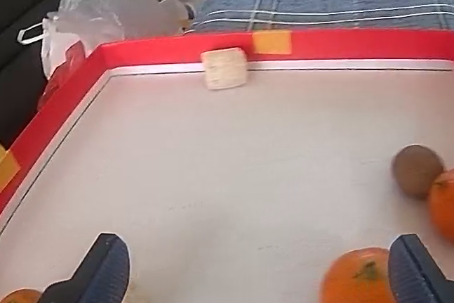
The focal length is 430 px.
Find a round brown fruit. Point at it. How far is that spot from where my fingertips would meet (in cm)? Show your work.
Where the fingertips would meet: pixel (257, 238), depth ≈ 13.1 cm
Round brown fruit: pixel (417, 164), depth ≈ 18.1 cm
Ahead = object depth - fingertip depth = 18.1 - 13.1 = 5.0 cm
Right of the fingertips ≈ 7.0 cm
Down from the fingertips ≈ -1.7 cm
Total distance = √(ahead² + right² + down²) = √(5.0² + 7.0² + (-1.7)²) = 8.8 cm
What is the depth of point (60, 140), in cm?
26.2
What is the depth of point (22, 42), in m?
0.853
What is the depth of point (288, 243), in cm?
18.2
